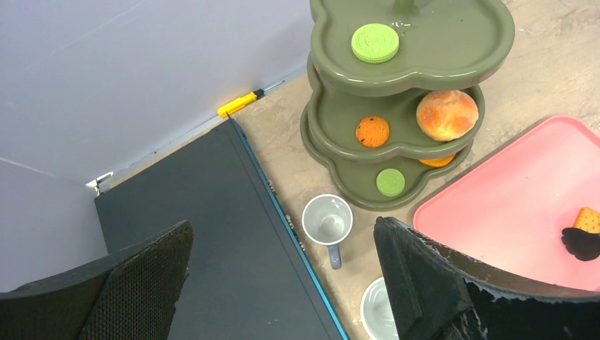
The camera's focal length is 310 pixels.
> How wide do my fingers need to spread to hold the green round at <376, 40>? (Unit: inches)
1.7
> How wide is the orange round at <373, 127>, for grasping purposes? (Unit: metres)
0.041
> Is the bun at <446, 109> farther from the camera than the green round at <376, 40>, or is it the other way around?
bun
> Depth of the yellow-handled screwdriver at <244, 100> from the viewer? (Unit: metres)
0.601
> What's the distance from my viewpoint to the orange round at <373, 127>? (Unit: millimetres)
377
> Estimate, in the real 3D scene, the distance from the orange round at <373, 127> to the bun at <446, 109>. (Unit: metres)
0.084
